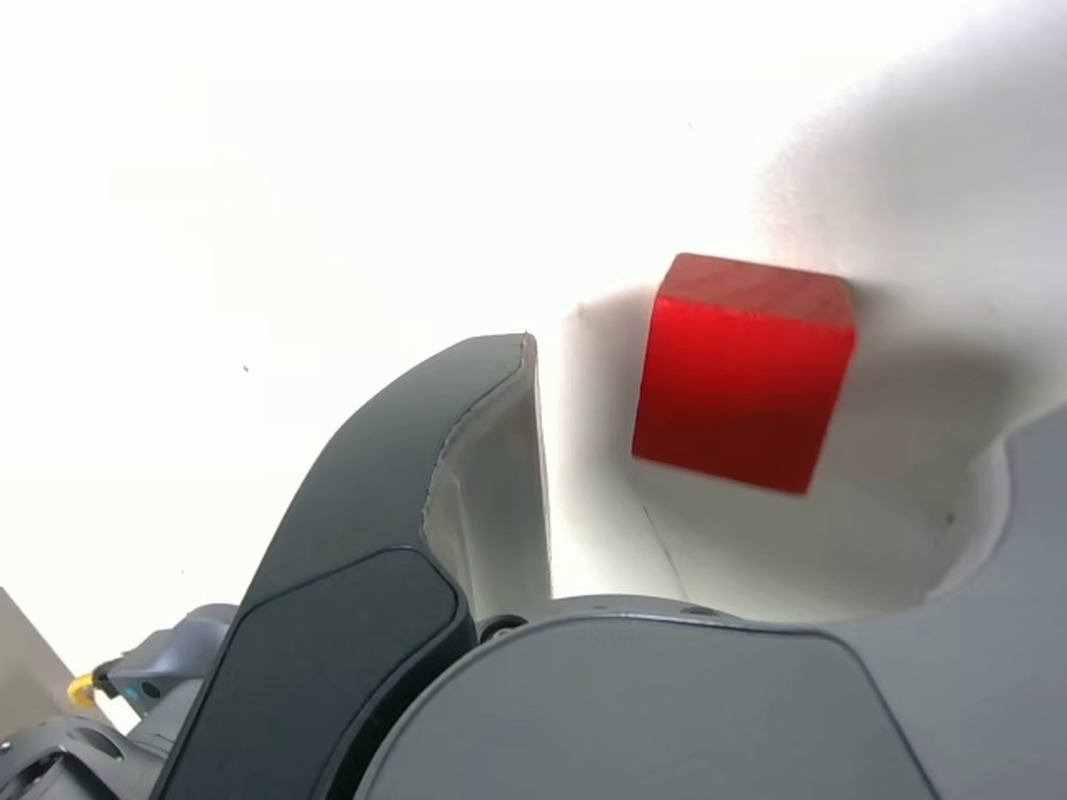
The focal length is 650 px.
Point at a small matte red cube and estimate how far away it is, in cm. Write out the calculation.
Pixel: (751, 340)
Edges: (648, 351), (839, 390)
Size in pixels = √((839 - 648)² + (390 - 351)²) = 195 px
Actual size ≈ 3.8 cm
Distance from the camera = focal length × actual size / size in pixels = 650 × 3.8 / 195 = 12.7 cm
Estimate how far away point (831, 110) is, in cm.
14.5
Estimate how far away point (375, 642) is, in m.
0.065
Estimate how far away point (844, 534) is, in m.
0.188
